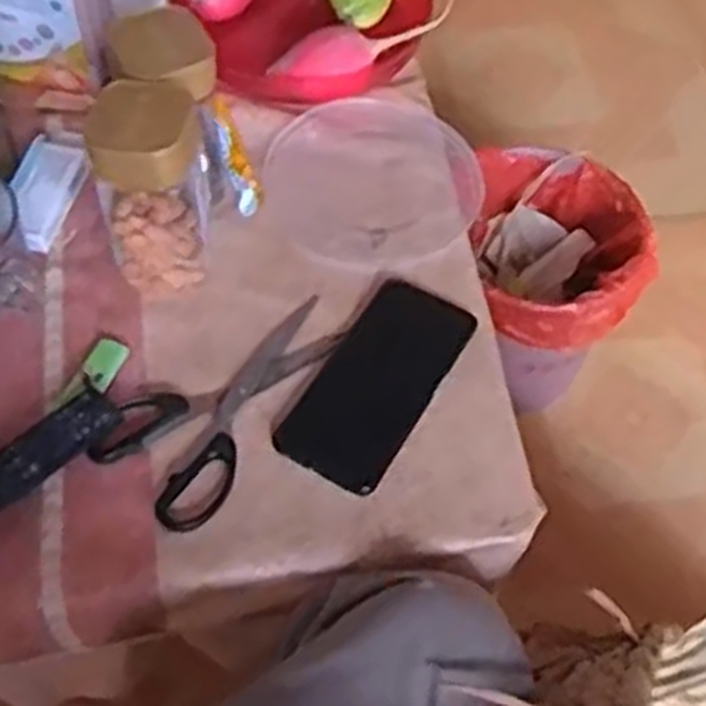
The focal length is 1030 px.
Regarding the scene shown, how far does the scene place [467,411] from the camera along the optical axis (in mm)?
692

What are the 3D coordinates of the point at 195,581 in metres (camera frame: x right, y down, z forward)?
(-0.095, 0.138, 0.623)

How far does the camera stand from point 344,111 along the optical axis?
2.708 feet

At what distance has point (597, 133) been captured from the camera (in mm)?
1447

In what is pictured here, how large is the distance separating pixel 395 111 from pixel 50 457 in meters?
0.392

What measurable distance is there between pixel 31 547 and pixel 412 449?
0.806 ft

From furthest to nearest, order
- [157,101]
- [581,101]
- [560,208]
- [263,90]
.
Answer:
[581,101], [560,208], [263,90], [157,101]

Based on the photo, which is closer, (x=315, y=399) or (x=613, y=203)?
(x=315, y=399)

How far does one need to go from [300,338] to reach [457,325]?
11.1 centimetres

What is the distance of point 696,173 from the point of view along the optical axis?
1460 millimetres

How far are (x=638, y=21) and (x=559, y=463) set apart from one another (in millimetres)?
701

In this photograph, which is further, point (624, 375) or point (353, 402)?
point (624, 375)

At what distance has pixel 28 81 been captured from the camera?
83.3 centimetres

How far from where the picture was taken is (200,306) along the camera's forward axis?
2.413 feet

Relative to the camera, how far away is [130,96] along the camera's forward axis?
0.643m

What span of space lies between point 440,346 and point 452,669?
0.782 ft

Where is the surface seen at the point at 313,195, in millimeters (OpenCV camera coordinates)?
(-30, -122, 796)

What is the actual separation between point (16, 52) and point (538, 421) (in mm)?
683

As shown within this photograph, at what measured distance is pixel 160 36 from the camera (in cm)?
68.2

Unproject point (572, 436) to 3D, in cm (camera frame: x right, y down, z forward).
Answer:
(25.4, 9.6, 118.2)

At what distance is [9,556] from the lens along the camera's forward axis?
62.7cm

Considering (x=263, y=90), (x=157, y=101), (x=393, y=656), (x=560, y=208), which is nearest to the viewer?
(x=393, y=656)
